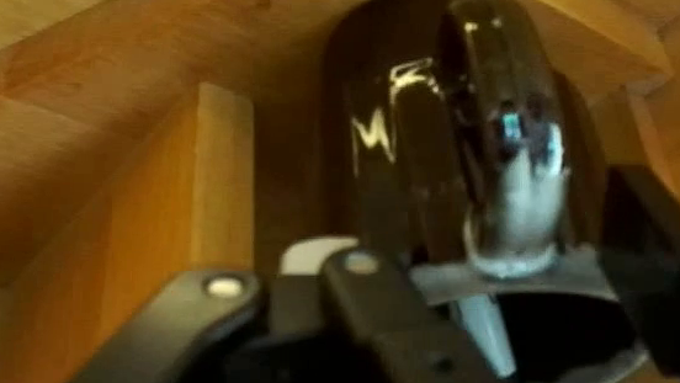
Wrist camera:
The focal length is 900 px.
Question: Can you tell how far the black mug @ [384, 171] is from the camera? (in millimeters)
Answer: I'd estimate 159 mm.

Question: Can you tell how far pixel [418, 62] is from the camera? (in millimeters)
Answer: I'd estimate 197 mm.

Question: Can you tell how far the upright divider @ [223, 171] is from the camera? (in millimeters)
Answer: I'd estimate 234 mm.

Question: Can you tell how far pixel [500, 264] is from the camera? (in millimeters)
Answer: I'd estimate 164 mm.

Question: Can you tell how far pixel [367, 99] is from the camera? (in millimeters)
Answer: I'd estimate 201 mm.

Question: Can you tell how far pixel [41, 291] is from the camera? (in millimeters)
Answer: I'd estimate 300 mm.

